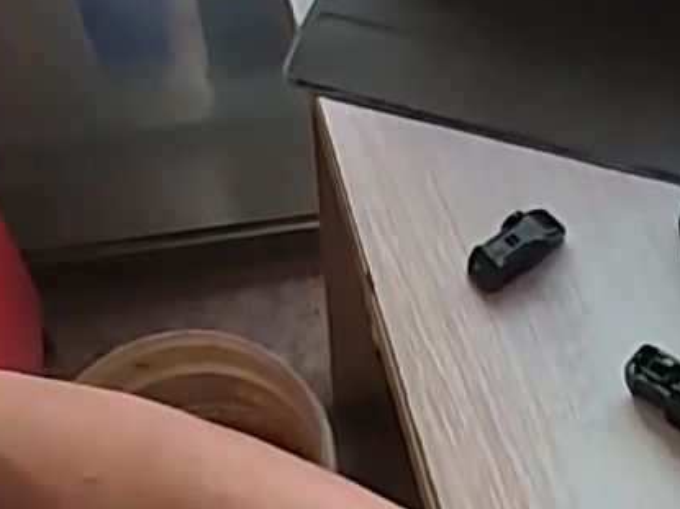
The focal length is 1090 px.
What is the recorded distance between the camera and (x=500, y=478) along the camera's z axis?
1.377ft

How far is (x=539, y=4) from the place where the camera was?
0.585m

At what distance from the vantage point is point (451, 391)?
0.440 meters

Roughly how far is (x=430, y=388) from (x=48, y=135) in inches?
40.57

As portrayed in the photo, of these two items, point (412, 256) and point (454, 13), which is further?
point (454, 13)

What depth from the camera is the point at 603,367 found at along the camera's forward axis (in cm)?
44.0

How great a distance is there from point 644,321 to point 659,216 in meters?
0.058

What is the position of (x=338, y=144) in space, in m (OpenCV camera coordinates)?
(-0.001, -0.052, 0.515)

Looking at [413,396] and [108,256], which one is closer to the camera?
[413,396]

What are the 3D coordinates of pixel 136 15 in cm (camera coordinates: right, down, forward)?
(-25.0, -29.5, 135.8)

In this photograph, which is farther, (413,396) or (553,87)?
(553,87)

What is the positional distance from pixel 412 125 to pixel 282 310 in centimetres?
83.0

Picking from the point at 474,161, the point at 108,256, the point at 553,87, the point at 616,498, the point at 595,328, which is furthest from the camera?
the point at 108,256

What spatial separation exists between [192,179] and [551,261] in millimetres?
1091

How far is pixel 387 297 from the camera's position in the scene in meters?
0.467

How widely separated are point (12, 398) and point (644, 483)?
23.4cm

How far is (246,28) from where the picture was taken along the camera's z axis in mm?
1257

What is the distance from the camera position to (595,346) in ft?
1.466

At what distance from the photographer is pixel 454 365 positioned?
1.466 feet

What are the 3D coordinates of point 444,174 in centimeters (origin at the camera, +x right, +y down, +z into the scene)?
(4.9, -3.7, 50.5)

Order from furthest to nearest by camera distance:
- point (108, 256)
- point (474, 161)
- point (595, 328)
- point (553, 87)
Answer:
point (108, 256) > point (553, 87) > point (474, 161) > point (595, 328)

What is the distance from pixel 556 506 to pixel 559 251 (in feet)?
0.382

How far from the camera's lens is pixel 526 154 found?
0.512 metres
